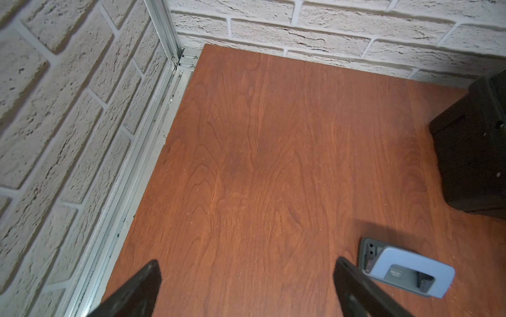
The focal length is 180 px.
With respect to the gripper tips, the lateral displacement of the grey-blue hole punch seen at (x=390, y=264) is 20.5 cm right.
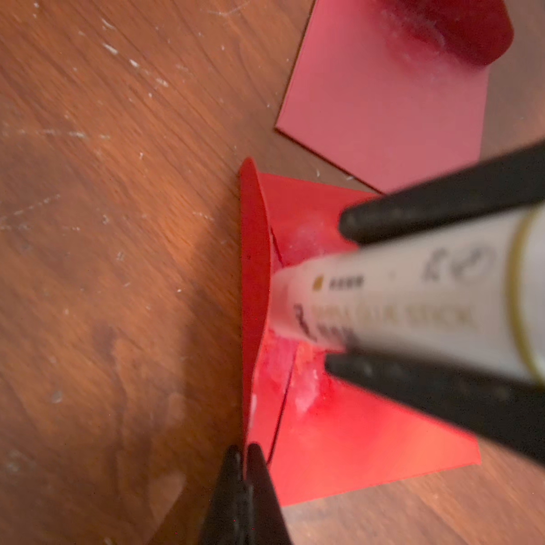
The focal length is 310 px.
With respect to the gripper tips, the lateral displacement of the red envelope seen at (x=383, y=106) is 6.6 cm right.
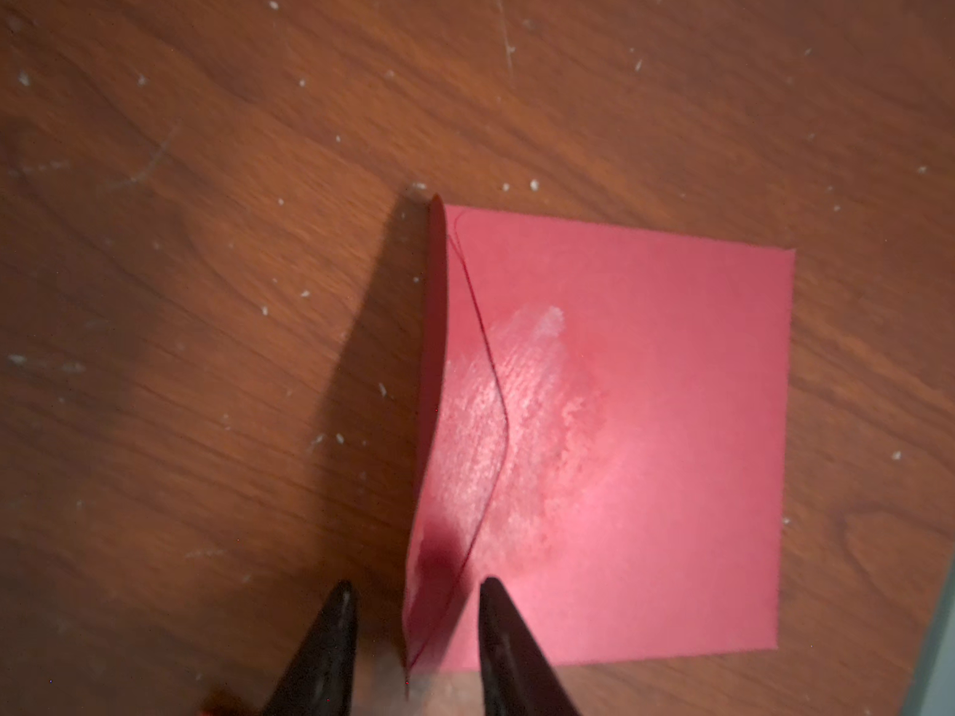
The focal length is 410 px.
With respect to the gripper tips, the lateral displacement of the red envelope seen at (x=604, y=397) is 4.7 cm right.
